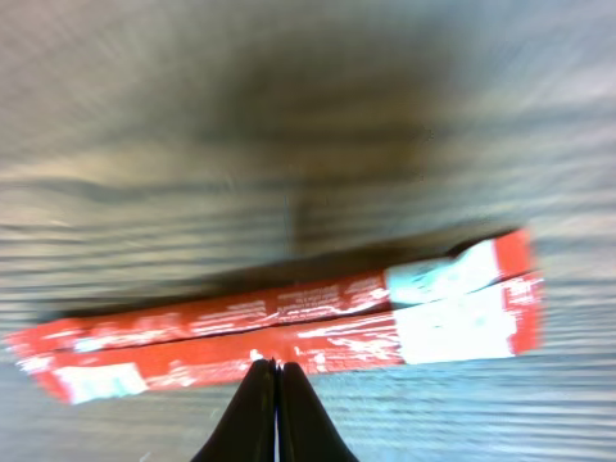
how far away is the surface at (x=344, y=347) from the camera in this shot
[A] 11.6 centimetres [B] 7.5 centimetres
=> A
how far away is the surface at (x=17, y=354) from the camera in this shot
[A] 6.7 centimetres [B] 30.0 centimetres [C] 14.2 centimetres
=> C
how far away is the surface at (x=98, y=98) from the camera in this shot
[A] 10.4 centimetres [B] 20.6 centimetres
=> A
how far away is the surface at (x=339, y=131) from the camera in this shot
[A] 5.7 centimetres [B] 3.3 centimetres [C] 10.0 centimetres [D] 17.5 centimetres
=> C
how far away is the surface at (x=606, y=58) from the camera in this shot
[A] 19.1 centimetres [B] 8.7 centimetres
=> B
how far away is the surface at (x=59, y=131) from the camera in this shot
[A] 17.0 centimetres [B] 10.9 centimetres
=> B
